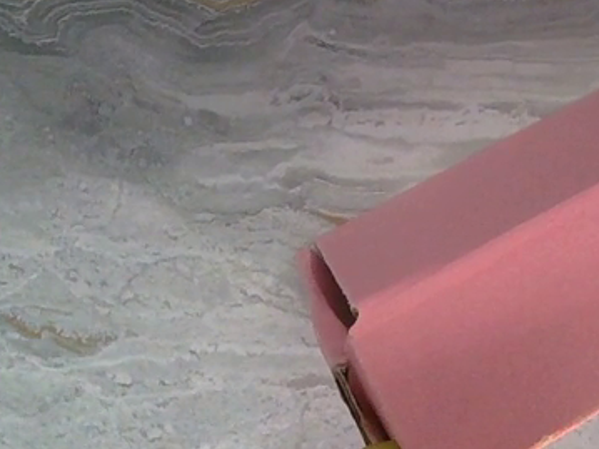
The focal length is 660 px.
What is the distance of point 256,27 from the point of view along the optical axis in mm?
209

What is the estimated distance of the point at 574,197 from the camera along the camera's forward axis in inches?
3.55

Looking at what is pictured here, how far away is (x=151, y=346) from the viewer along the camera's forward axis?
0.221 m

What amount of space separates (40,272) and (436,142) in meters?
0.132

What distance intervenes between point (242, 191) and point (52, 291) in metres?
0.066

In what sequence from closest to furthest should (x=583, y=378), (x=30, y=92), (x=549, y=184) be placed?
1. (x=583, y=378)
2. (x=549, y=184)
3. (x=30, y=92)

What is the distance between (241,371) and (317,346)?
27mm

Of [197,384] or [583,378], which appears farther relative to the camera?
[197,384]

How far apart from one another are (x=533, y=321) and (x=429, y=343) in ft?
0.046

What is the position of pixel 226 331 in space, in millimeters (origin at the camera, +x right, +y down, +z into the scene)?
(-24, 35, 222)

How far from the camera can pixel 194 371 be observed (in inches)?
8.78

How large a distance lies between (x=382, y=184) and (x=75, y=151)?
0.096 meters

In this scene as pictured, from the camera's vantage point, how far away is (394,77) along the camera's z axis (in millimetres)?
214

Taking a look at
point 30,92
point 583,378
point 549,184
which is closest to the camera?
point 583,378

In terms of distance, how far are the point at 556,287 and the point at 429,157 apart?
137 mm

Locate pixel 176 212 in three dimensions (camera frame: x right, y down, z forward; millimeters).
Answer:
(-38, -4, 215)

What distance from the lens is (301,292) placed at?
8.73 inches

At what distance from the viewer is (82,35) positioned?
20.7 cm

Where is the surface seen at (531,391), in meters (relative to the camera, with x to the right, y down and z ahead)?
(0.030, 0.022, 0.082)

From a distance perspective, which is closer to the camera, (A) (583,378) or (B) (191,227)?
(A) (583,378)

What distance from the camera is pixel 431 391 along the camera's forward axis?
83 mm

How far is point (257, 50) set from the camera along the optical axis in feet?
0.690

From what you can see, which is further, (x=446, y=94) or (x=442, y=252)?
(x=446, y=94)
